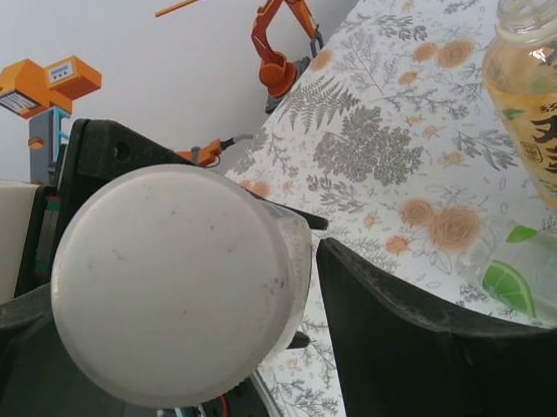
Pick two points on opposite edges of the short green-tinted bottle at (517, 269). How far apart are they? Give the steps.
Real size ≈ 5.5 cm
Endpoints: (503, 301), (535, 230)
Apparent size = sqrt((535 - 503)^2 + (301 - 230)^2) = 78 px
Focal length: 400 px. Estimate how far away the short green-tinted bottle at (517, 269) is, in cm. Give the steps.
Distance from the camera = focal length * real size / apparent size = 400 * 5.5 / 78 = 28.2 cm
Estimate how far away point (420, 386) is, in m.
0.068
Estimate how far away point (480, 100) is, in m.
0.411
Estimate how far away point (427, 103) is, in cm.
45.4
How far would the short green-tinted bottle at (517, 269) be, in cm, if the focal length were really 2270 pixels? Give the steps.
Distance from the camera = focal length * real size / apparent size = 2270 * 5.5 / 78 = 160.1 cm
